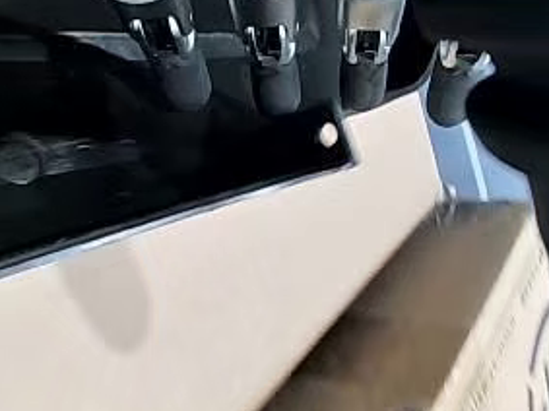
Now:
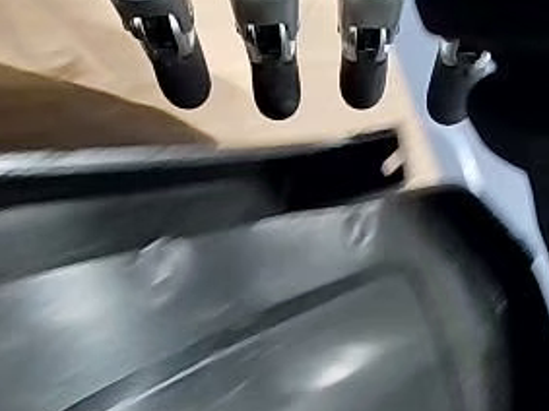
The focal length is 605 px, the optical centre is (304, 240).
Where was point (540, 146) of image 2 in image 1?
on the gripper
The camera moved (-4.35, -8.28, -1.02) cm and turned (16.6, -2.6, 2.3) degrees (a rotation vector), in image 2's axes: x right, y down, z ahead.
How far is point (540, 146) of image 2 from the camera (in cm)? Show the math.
In image 1: it moves with the camera, so can't triangulate
Estimated depth ≈ 6.3 cm
